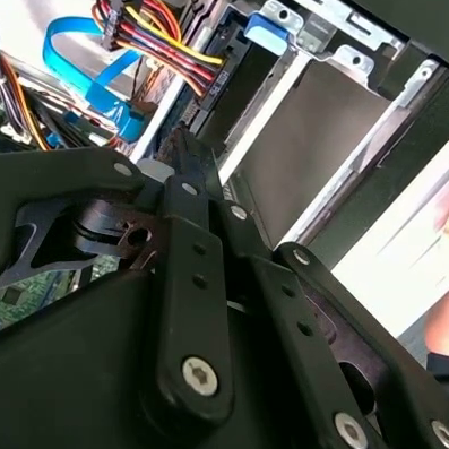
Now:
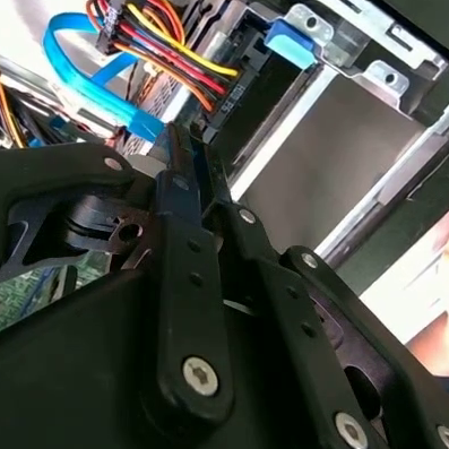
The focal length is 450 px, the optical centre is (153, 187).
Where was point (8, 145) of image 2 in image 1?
[27, 140]
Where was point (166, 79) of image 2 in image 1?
[166, 72]
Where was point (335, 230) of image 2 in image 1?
[316, 198]
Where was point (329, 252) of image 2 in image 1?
[313, 220]
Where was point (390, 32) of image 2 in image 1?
[350, 19]
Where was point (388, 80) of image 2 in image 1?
[355, 62]
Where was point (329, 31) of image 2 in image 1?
[299, 21]
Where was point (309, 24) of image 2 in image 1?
[281, 16]
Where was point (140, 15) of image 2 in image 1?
[138, 15]
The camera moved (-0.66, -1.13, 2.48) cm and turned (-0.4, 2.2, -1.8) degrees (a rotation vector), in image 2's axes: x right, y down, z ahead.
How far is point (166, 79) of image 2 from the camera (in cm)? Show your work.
Same point in image 1: (166, 72)
Lens distortion: small
Corrected for the turn = (166, 72) rotated by (0.4, -2.2, 1.8) degrees = (152, 69)
Shift in x = 152 − 166 = -14 px
Pixels from centre = 152 − 153 = -1 px
Depth = (focal length × move right − pixels from centre × move ahead) / shift = (450 × (-0.66) − (-1) × 2.48) / (-14) = (-297 − (-2.48)) / (-14) = -294.52 / (-14) = 21.0 cm
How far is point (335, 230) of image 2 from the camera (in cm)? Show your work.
Same point in image 1: (316, 198)
Lens distortion: small
Corrected for the turn = (316, 198) rotated by (0.4, -2.2, 1.8) degrees = (296, 200)
Shift in x = 296 − 335 = -39 px
Pixels from centre = 296 − 153 = 143 px
Depth = (focal length × move right − pixels from centre × move ahead) / shift = (450 × (-0.66) − 143 × 2.48) / (-39) = (-297 − 354.64) / (-39) = -651.64 / (-39) = 16.7 cm
